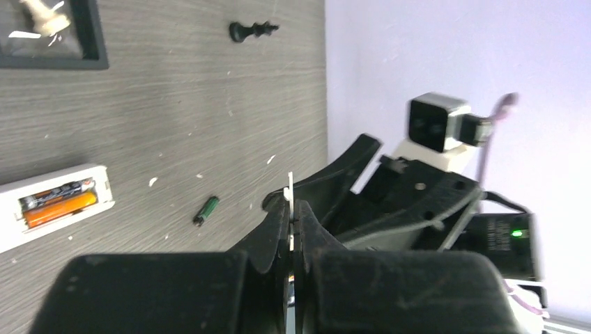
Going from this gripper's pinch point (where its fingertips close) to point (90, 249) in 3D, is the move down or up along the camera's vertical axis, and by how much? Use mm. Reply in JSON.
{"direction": "down", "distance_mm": 49}

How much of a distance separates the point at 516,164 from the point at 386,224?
0.605 metres

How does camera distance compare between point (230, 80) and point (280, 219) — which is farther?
point (230, 80)

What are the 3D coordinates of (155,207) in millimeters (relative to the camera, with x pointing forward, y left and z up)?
(300, 140, -40)

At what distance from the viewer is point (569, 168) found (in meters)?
0.599

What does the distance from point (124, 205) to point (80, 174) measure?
0.207ft

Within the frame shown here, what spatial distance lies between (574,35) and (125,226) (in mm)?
763

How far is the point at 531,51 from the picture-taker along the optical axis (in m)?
0.565

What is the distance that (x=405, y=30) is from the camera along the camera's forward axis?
0.637 meters

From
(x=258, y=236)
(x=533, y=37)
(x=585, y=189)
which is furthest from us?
(x=585, y=189)

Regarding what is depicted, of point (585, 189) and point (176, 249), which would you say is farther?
point (585, 189)

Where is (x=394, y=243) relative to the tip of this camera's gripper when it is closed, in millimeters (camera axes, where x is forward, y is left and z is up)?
(49, -68, -32)

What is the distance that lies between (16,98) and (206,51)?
0.194 metres

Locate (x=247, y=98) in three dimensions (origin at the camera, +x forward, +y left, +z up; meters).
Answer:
(0.430, 0.068, 0.099)

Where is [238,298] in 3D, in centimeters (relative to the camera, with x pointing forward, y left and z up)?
(3.4, 0.7, -1.5)

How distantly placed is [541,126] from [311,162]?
46.8 centimetres

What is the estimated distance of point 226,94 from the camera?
0.384m

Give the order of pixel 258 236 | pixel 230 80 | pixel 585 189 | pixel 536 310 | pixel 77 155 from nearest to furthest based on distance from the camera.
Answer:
1. pixel 258 236
2. pixel 77 155
3. pixel 230 80
4. pixel 536 310
5. pixel 585 189

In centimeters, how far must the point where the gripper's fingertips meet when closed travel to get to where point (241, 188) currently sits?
29.4

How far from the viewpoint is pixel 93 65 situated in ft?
0.705

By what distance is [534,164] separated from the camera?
621mm

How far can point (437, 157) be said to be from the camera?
0.246 meters

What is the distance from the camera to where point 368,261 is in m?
0.034

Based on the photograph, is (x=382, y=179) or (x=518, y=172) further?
(x=518, y=172)

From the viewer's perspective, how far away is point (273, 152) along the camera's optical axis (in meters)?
0.511

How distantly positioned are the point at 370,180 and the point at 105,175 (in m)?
0.217

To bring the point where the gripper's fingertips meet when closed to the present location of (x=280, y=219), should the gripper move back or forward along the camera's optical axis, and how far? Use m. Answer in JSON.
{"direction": "back", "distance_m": 0.039}
